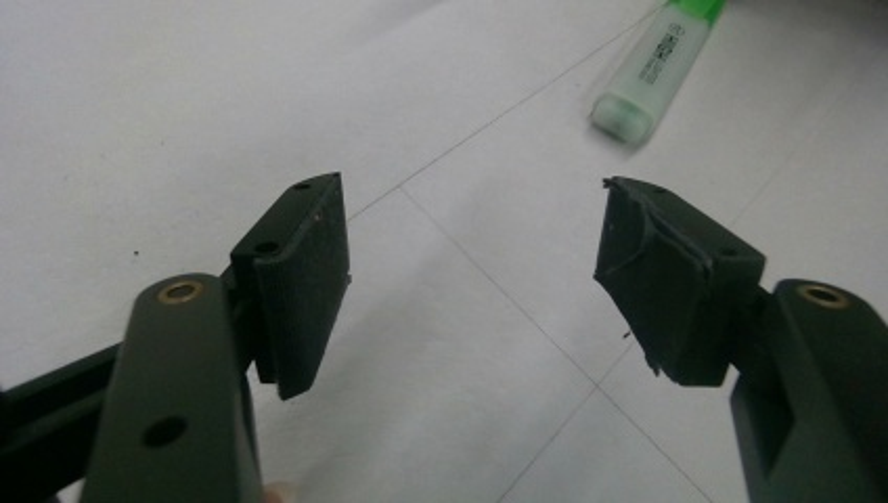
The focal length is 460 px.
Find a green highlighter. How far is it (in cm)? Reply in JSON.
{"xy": [633, 101], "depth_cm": 17.9}
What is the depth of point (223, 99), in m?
0.168
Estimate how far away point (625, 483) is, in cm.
12.8
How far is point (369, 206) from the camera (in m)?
0.156
